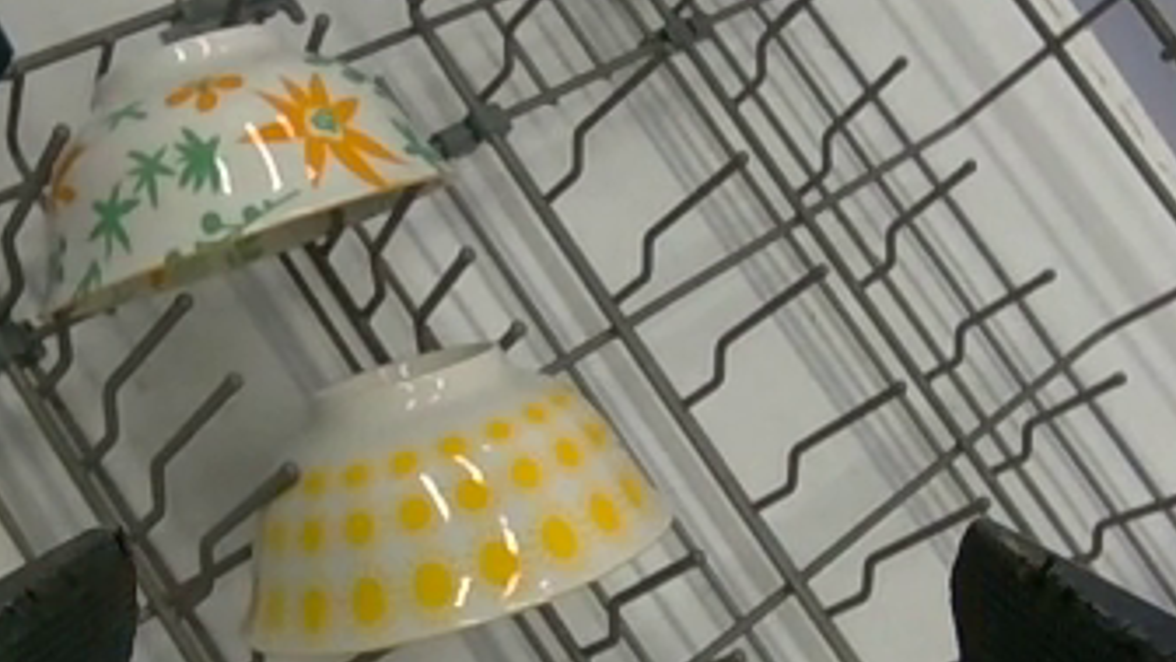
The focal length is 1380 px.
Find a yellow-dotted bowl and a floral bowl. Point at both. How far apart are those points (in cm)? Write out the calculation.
Yellow-dotted bowl: pixel (453, 506), depth ≈ 33.0 cm
Floral bowl: pixel (222, 166), depth ≈ 32.7 cm
Gap across the image ≈ 9.8 cm
Depth gap = 33.0 - 32.7 = 0.3 cm
Distance = sqrt(gap across the image^2 + depth gap^2) = sqrt(9.8^2 + 0.3^2) = 9.8 cm
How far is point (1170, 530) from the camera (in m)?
0.589
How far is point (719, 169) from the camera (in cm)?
56.9
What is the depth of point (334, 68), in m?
0.353
